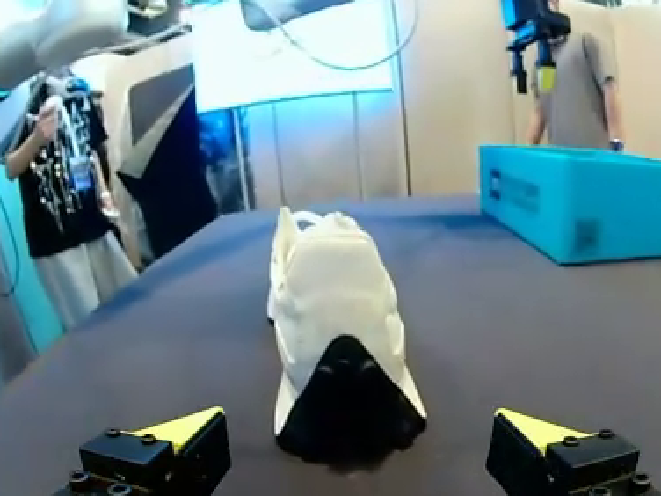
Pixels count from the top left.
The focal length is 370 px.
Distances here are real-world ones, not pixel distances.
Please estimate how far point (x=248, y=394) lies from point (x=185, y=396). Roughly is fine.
5 cm

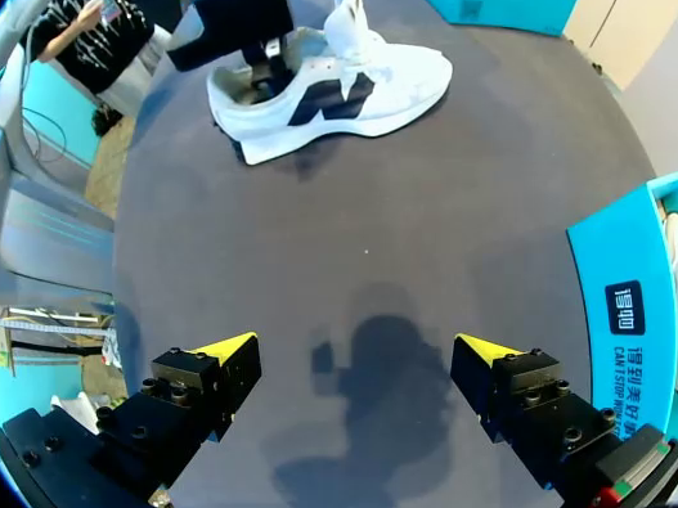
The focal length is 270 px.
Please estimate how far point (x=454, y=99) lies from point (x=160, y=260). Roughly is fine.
45 cm

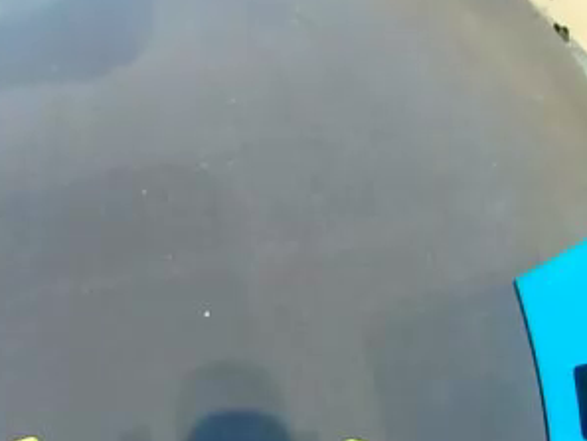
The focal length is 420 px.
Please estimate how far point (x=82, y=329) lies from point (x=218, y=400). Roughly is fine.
10 cm

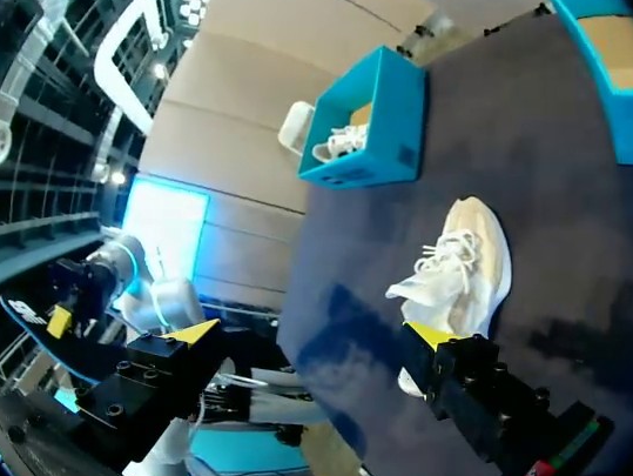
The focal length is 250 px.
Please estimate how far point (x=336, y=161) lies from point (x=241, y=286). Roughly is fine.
182 cm

